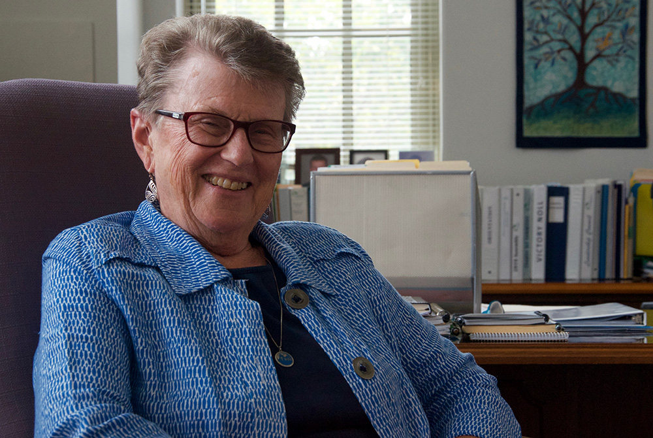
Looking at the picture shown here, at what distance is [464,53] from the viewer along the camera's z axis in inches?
113

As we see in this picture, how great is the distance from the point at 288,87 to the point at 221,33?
0.15 m

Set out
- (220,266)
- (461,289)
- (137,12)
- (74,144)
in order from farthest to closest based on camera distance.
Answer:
(137,12), (461,289), (74,144), (220,266)

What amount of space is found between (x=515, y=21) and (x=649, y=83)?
2.25ft

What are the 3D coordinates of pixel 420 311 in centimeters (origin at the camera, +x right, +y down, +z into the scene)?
(21, 20, 135)

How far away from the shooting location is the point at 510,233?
2545 mm

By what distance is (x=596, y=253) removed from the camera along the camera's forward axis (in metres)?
2.52

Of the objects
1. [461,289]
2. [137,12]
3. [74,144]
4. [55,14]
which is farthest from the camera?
[137,12]

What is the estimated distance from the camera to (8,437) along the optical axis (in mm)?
900

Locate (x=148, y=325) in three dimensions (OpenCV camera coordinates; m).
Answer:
(-0.24, 0.14, 0.82)

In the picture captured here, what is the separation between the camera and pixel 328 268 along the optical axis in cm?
106

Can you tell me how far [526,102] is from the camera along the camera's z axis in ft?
9.39

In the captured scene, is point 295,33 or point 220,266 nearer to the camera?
point 220,266

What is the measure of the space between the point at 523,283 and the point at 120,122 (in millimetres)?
1797

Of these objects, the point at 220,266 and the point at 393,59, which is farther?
the point at 393,59

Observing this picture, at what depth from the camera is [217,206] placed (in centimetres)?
95

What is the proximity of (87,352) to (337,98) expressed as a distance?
2.60 meters

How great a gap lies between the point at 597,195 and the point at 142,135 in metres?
2.06

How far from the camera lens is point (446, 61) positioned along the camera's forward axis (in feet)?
9.46

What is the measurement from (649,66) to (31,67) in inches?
106

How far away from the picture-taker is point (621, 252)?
251 centimetres

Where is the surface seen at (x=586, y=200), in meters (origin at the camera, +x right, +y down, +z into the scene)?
(1.07, -0.08, 2.51)
